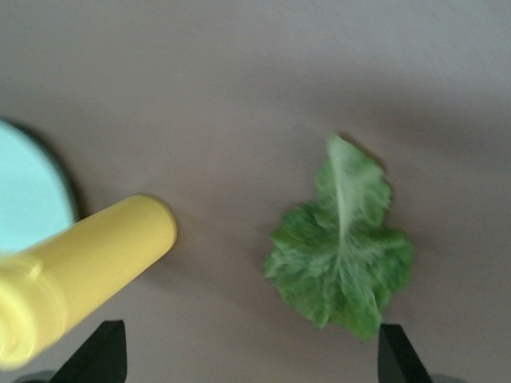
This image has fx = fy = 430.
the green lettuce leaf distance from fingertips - 19.0 cm
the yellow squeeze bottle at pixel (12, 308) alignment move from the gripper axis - left 14.8 cm / down 2.8 cm
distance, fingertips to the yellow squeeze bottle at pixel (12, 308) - 17.4 cm
